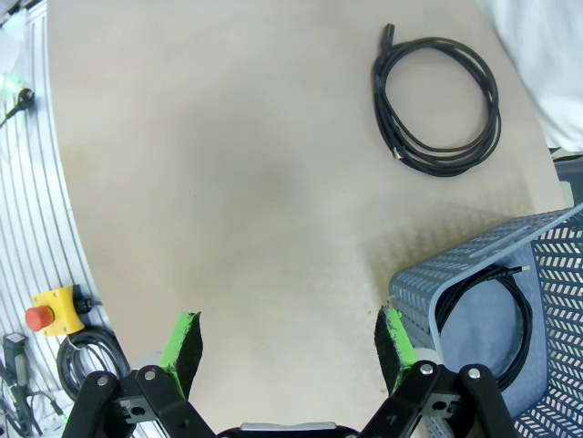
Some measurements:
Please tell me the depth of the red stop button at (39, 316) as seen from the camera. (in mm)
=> around 373 mm
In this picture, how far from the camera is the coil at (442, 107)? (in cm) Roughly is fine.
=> around 34 cm
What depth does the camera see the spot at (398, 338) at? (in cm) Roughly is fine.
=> around 11 cm
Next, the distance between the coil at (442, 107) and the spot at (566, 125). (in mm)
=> around 187 mm
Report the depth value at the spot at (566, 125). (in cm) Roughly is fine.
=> around 31 cm
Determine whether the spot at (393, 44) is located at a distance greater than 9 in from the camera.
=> yes
